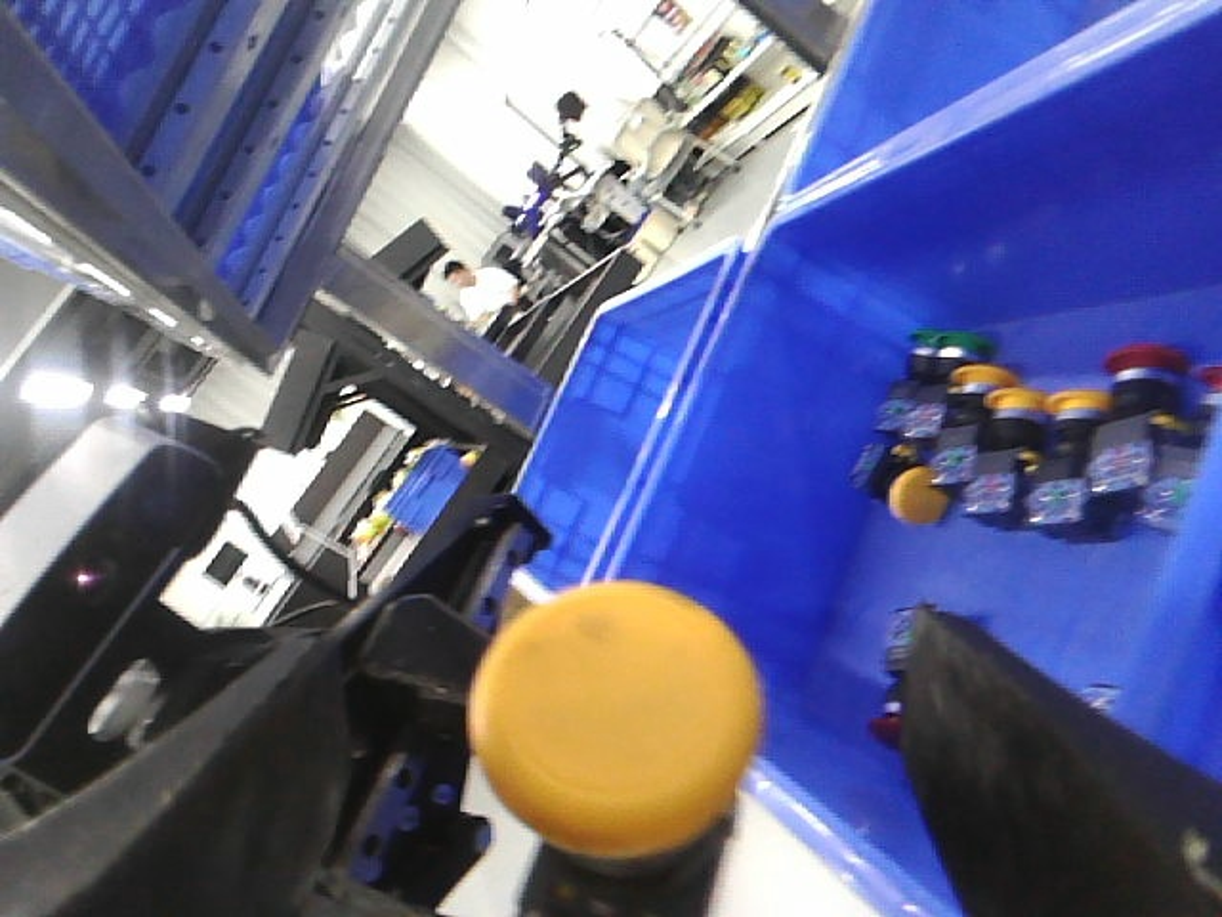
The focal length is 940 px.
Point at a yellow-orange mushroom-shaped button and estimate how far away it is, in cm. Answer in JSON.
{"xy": [617, 707], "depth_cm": 11.9}
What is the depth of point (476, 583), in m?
0.234
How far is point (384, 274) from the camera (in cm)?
104.5
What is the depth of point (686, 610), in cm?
13.0
